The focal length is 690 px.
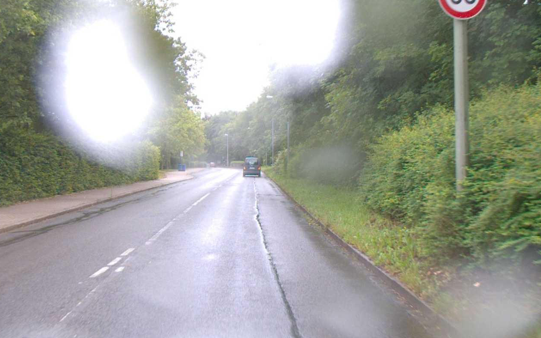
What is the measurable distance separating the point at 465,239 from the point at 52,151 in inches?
814

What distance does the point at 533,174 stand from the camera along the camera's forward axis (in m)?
6.85

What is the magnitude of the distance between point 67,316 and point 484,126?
693 centimetres

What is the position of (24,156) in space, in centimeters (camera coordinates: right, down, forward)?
(-815, -40, 2263)

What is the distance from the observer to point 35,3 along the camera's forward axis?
66.2 ft

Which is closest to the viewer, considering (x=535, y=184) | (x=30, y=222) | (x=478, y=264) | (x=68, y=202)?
(x=535, y=184)

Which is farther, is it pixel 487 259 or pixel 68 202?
pixel 68 202

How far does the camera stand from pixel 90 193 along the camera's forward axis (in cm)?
2927

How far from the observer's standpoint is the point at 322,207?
17.9 meters

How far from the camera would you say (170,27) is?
41770mm

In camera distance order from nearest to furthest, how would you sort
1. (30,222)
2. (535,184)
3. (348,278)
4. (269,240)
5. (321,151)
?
(535,184) < (348,278) < (269,240) < (30,222) < (321,151)

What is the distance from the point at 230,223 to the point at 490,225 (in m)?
9.57

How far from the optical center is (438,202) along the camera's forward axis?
8.48m

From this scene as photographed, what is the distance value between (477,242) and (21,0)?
13936 mm

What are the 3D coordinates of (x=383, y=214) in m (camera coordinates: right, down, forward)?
(2.35, 0.90, 14.49)

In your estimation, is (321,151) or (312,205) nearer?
(312,205)

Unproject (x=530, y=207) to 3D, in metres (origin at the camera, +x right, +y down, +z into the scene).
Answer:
(2.48, 0.35, 6.75)

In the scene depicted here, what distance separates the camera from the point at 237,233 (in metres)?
14.3

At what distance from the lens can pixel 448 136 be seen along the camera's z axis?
11038 mm

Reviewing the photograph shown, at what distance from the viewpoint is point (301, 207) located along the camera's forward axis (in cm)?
2128

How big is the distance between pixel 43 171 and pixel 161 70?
15197 millimetres

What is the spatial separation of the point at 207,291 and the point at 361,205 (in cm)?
839

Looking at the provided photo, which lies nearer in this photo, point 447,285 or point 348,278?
point 447,285
